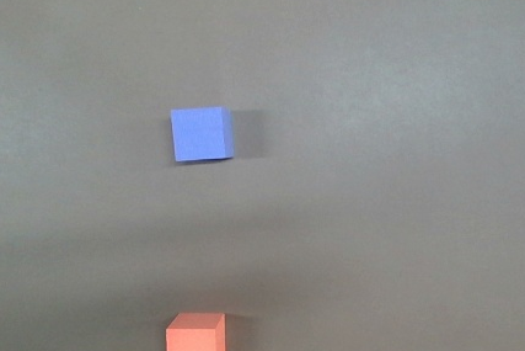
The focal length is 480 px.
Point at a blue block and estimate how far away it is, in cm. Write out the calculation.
Pixel: (199, 129)
Endpoints: (173, 136), (231, 132)
Span in the image = sqrt((231 - 173)^2 + (136 - 132)^2) = 58 px
Real span ≈ 6.6 cm
Distance from the camera = focal length * real span / span in the image = 480 * 6.6 / 58 = 54.6 cm
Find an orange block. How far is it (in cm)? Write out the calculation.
Pixel: (194, 335)
Endpoints: (166, 344), (224, 344)
Span in the image = 224 - 166 = 58 px
Real span ≈ 7.1 cm
Distance from the camera = focal length * real span / span in the image = 480 * 7.1 / 58 = 58.8 cm
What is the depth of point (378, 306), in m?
0.64
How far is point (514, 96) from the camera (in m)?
0.60
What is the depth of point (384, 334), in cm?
65.0
